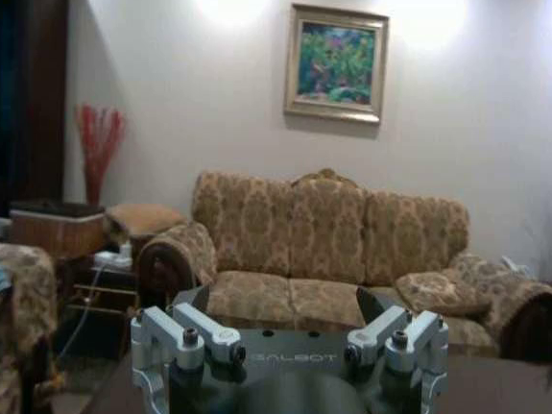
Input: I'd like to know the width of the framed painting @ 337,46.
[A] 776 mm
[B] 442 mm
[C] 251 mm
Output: [A] 776 mm
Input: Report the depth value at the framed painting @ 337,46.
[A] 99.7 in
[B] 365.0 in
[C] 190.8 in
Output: [A] 99.7 in
